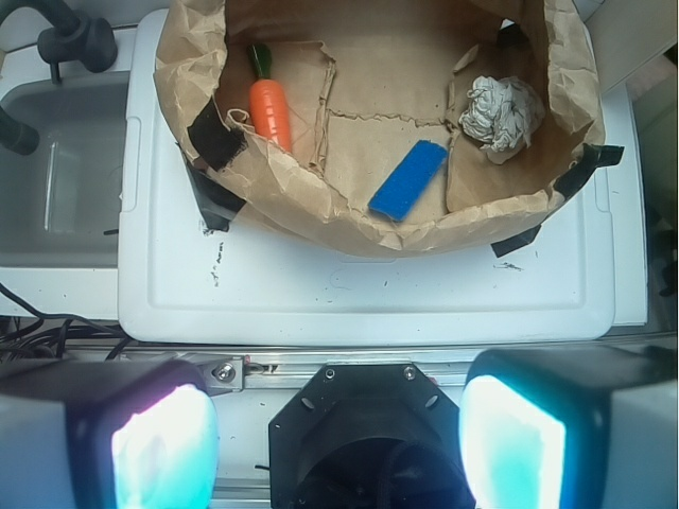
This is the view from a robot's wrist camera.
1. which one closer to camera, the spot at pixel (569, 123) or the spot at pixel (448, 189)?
the spot at pixel (569, 123)
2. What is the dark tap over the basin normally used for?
It is normally used to run water into the sink.
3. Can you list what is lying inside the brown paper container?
There is an orange carrot with a green top, a blue rectangular block and a crumpled whitish ball.
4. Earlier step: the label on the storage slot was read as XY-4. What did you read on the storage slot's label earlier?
The label on the storage slot read XY-4.
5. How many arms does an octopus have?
Eight arms
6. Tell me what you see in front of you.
I see an open brown paper container with a few small items in it, resting on a white lid beside a grey sink, with my gripper's glowing fingers at the bottom.
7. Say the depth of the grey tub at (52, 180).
35 centimetres
